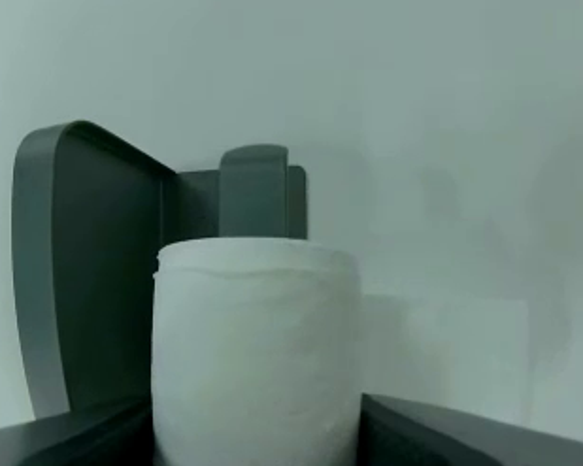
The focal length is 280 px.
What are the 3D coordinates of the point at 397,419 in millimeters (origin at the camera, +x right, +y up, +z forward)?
(29, -48, 65)

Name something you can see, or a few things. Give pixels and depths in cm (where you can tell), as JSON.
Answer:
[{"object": "new white toilet paper roll", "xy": [259, 429], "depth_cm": 5.9}, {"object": "holder", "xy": [91, 261]}]

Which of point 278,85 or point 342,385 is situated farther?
point 278,85

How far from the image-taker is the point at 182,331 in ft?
0.215

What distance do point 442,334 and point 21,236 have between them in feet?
0.730

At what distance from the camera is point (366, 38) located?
6.94 inches

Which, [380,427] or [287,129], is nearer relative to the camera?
[380,427]

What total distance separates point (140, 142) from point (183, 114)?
3.6 centimetres

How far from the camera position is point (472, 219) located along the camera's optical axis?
0.568 feet

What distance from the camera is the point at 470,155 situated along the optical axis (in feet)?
0.571

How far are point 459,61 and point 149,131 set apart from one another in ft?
0.723

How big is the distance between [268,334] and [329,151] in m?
0.135

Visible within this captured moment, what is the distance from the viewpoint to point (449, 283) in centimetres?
17.2

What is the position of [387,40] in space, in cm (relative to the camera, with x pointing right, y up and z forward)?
(6.9, 13.1, 17.6)

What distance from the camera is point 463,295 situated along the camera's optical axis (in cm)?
17.2

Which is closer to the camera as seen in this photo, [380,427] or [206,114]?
[380,427]

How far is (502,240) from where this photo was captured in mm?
173

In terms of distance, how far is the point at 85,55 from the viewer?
175mm
